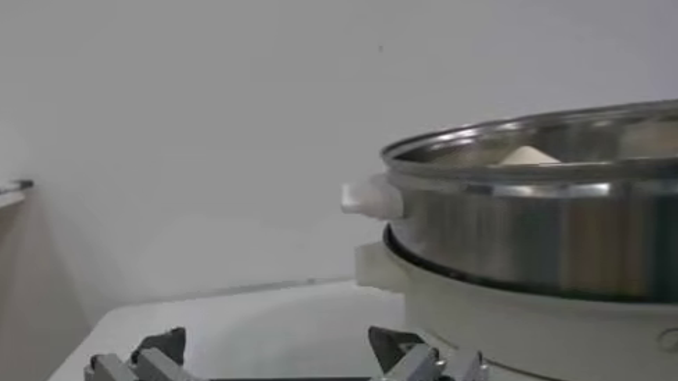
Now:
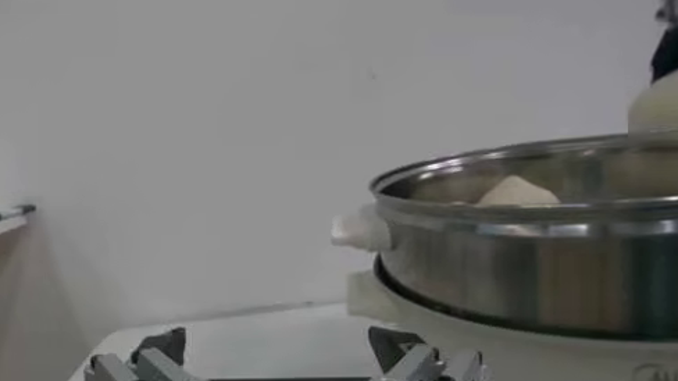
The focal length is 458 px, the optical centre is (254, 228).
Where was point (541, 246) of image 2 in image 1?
[560, 208]
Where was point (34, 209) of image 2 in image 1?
[31, 184]
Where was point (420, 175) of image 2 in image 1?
[431, 146]
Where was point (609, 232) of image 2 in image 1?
[632, 191]
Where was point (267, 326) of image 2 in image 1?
[269, 302]
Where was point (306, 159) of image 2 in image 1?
[310, 133]
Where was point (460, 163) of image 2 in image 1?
[473, 134]
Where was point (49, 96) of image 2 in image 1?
[46, 68]
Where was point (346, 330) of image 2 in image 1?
[354, 305]
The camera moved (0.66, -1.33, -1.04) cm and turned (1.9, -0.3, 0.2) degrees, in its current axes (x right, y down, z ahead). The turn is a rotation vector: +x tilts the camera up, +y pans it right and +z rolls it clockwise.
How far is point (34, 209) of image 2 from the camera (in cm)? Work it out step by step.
Same point in image 1: (31, 184)
Lens distortion: small
Corrected for the turn = (31, 184) rotated by (-1.9, 0.3, -0.2) degrees = (34, 200)
Parallax in y = 200 - 209 = -9 px, too small to triangulate
Estimated depth ≈ 72.6 cm
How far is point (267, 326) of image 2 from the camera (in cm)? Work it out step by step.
Same point in image 1: (269, 302)
Lens distortion: small
Corrected for the turn = (269, 302) rotated by (-1.9, 0.3, -0.2) degrees = (272, 318)
Parallax in y = 318 - 326 = -8 px, too small to triangulate
Estimated depth ≈ 66.5 cm
